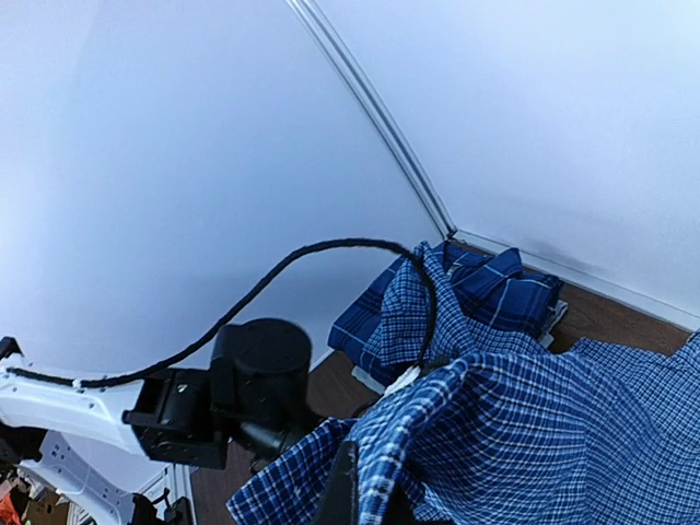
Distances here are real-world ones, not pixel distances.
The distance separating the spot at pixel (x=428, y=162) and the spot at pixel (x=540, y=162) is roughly 26.4 centimetres.
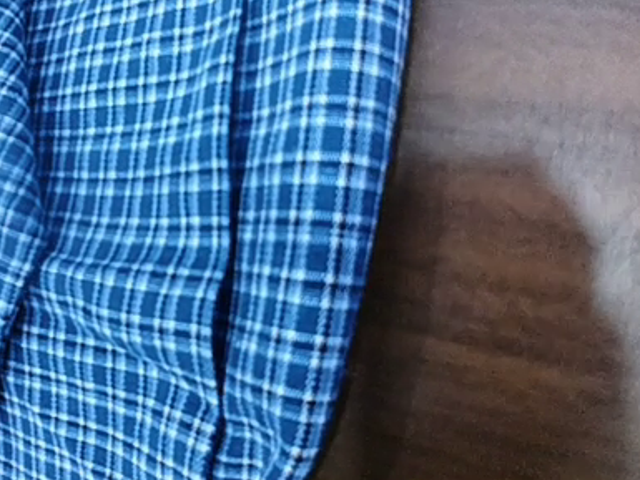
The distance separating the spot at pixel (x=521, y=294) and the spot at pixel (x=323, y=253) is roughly 3.2 centimetres.
